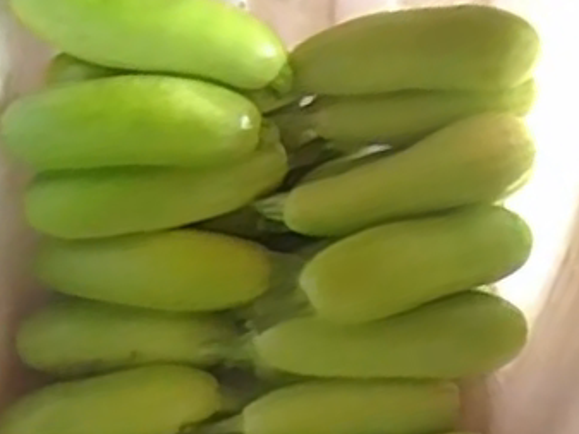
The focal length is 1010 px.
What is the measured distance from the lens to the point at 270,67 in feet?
2.44

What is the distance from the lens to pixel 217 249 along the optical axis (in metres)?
0.81

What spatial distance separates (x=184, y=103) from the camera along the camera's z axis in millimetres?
722

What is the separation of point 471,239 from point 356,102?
14.4cm

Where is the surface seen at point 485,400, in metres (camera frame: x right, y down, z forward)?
(0.161, 0.151, 0.830)

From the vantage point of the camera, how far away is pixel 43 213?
798 millimetres

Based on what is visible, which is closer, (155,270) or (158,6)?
(158,6)

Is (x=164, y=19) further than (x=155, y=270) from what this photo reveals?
No

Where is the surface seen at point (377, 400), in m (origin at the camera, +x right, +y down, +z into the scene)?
(0.070, 0.147, 0.804)

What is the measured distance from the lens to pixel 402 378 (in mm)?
796

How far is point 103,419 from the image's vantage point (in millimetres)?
788

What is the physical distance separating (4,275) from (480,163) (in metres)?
0.38

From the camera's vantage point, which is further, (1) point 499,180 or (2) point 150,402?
(2) point 150,402

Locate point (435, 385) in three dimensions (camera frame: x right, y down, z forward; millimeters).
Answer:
(116, 134, 800)

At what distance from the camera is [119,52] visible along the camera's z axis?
0.72 m

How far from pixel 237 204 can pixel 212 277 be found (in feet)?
0.21

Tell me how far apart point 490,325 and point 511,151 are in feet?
0.47

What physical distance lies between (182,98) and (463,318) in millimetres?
271

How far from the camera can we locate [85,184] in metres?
0.79

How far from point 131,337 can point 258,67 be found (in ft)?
0.82

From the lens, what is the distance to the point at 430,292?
2.367 ft
